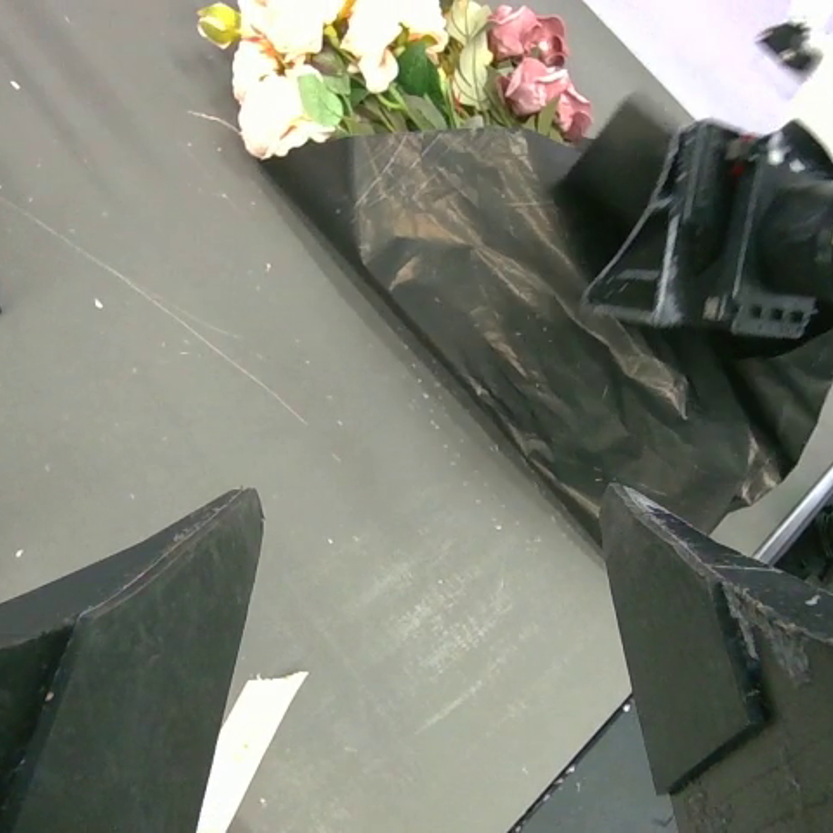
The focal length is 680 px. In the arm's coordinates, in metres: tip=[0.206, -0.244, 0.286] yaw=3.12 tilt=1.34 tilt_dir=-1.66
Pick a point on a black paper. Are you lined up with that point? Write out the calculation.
Black paper: pixel (459, 224)
Where the gripper would land, going straight down: (296, 654)
Gap right in the picture ≈ 0.079 m
Gap up in the picture ≈ 0.277 m
Picture right, in the arm's axes = (cos(yaw), sin(yaw)) = (cos(3.12), sin(3.12)) = (-1.000, 0.022)
Picture up, in the arm's axes = (-sin(yaw), cos(yaw)) = (-0.022, -1.000)
Move = gap right × picture right + gap up × picture up = 0.079 × (-1.000, 0.022) + 0.277 × (-0.022, -1.000) = (-0.085, -0.275) m
Target = tip + move = (0.206, -0.244) + (-0.085, -0.275) = (0.121, -0.519) m
Distance to move = √((-0.085)² + (-0.275)²) = 0.288 m
Lined up (within 0.02 m)? 0.288 ≥ 0.02, so no
